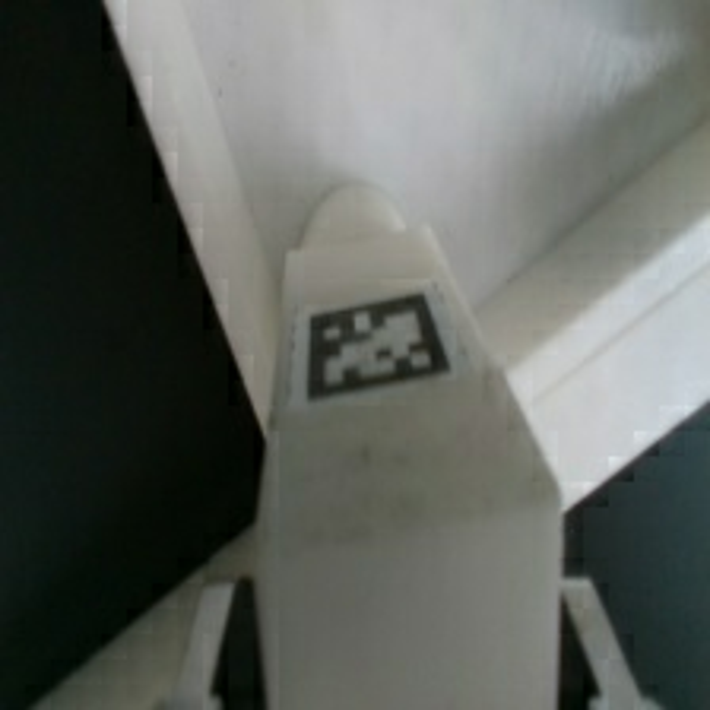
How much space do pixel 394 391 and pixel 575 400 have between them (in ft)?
0.214

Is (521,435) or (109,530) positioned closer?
(521,435)

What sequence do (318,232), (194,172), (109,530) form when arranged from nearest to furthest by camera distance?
1. (194,172)
2. (318,232)
3. (109,530)

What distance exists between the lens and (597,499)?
0.160m

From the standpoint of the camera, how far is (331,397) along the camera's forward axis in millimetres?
71

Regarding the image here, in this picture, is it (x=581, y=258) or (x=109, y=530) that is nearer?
(x=581, y=258)

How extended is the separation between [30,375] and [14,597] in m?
0.044

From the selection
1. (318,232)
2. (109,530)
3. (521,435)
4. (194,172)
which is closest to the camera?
(521,435)

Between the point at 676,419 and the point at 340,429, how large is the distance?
97mm

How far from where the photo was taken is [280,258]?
0.133 m

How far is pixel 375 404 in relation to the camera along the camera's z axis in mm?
71

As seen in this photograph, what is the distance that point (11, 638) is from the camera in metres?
0.155

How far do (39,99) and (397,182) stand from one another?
88mm

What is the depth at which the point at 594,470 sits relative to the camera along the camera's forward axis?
0.408 feet

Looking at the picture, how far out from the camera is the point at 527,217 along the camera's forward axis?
0.136m

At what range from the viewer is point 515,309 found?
0.432ft

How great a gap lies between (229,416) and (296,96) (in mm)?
55

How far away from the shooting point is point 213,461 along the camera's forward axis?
0.147m

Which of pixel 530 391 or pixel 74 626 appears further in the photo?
pixel 74 626

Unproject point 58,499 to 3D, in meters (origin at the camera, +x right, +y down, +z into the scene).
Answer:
(-0.087, 0.024, 0.145)

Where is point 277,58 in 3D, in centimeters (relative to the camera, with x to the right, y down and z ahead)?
(-2.0, -4.0, 12.2)

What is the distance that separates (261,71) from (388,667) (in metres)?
0.090

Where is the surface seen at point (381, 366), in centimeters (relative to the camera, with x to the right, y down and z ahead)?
(0.3, 0.1, 7.8)
